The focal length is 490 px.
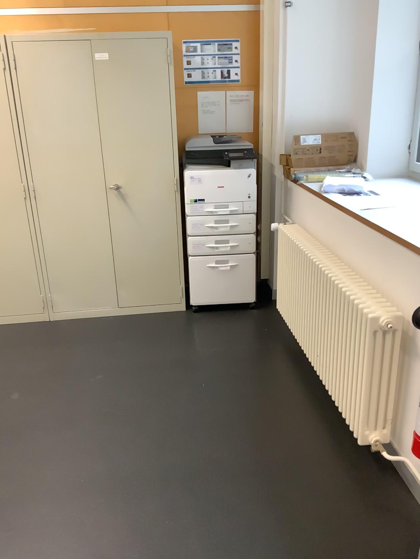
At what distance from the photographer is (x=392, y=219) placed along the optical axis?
88.5 inches

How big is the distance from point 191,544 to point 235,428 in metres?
0.67

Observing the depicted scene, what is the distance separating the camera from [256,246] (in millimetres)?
3568

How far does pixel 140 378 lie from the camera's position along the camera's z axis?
284cm

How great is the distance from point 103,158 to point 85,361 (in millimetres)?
1334

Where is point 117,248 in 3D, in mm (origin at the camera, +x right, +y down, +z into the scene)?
(-656, -218, 3491)

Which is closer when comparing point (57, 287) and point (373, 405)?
point (373, 405)

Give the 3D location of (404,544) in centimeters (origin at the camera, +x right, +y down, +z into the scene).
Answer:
(68, 93, 173)

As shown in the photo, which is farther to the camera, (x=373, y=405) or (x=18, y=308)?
(x=18, y=308)

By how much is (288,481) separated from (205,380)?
88 cm

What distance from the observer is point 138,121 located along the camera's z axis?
3.19m

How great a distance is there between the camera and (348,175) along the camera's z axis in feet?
10.5

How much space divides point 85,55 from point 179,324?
6.11 feet

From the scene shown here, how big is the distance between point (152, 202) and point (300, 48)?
4.71 feet

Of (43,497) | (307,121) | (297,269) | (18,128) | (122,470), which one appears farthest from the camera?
(307,121)

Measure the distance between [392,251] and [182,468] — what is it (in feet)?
4.18

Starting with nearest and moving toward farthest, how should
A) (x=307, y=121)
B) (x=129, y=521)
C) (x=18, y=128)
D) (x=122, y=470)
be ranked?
1. (x=129, y=521)
2. (x=122, y=470)
3. (x=18, y=128)
4. (x=307, y=121)

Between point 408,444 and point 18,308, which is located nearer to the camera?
point 408,444

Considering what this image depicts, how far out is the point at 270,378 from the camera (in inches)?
110

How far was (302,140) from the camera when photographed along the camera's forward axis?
3388 millimetres

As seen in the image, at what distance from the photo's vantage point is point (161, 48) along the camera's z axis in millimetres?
3077

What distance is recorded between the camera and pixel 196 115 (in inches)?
147

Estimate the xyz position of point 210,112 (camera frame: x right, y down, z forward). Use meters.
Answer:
(0.00, -1.27, 3.73)
